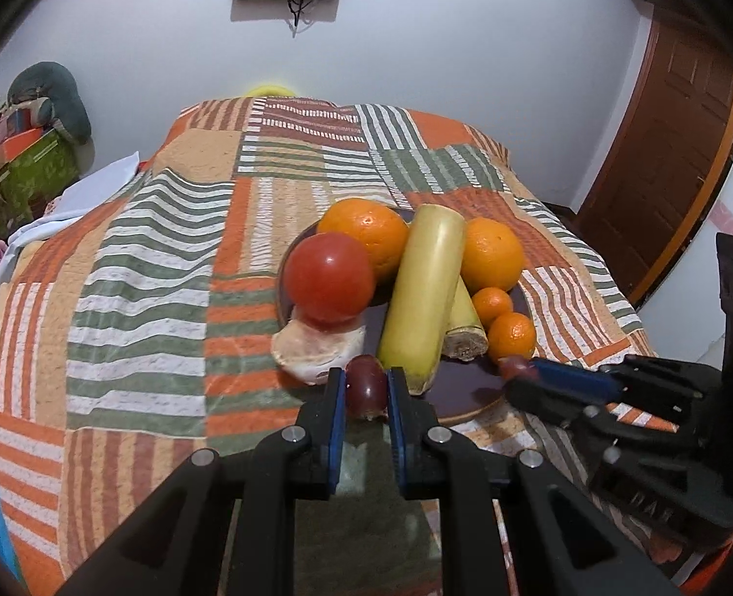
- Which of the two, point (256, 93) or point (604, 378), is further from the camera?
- Point (256, 93).
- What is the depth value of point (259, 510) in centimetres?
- ~4.9 cm.
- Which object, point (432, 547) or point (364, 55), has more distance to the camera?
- Point (364, 55).
